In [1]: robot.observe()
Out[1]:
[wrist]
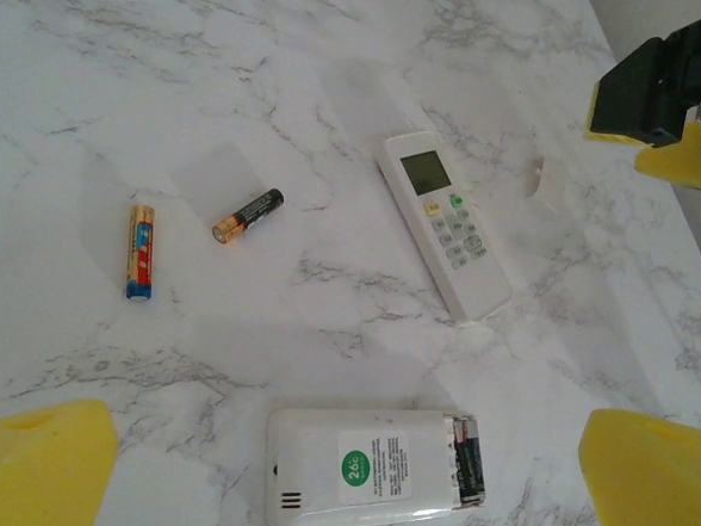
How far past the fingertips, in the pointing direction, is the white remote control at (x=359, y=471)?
8 cm.

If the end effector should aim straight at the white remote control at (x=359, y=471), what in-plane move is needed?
Correction is 0 cm right and 11 cm down.

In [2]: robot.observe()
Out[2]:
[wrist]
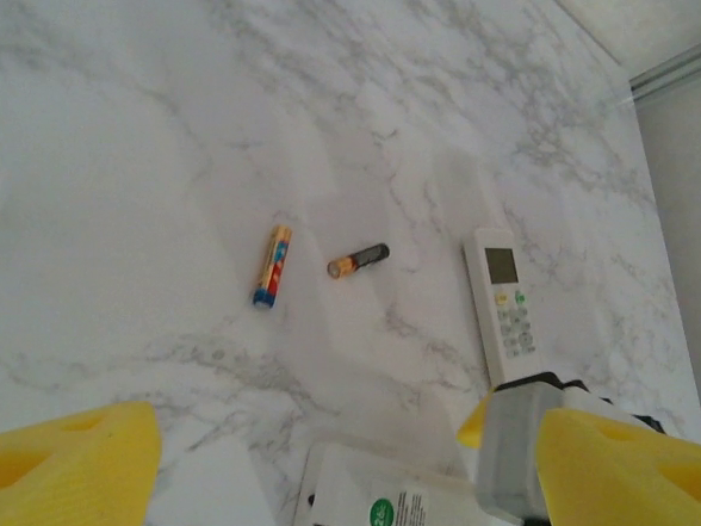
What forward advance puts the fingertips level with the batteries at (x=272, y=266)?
It's 13 cm.

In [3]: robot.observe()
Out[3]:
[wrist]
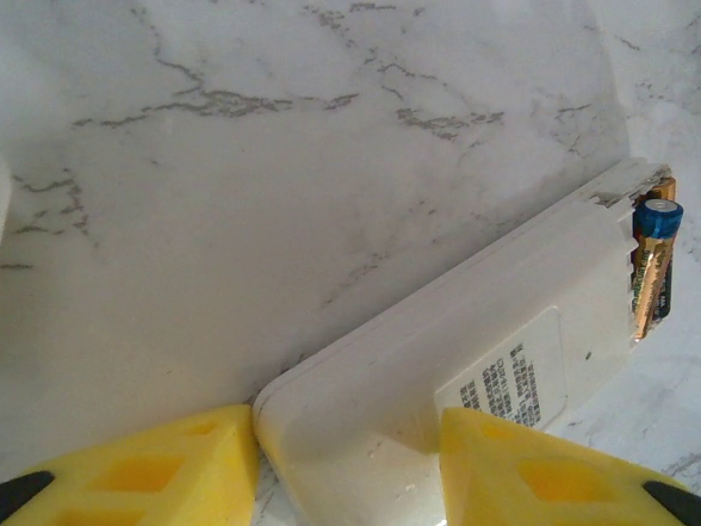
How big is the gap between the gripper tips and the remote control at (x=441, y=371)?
2 cm from the fingertips.

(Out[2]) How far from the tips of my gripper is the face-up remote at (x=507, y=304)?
27 cm.

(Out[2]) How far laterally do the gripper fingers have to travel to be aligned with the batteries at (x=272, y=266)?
4 cm left, roughly.

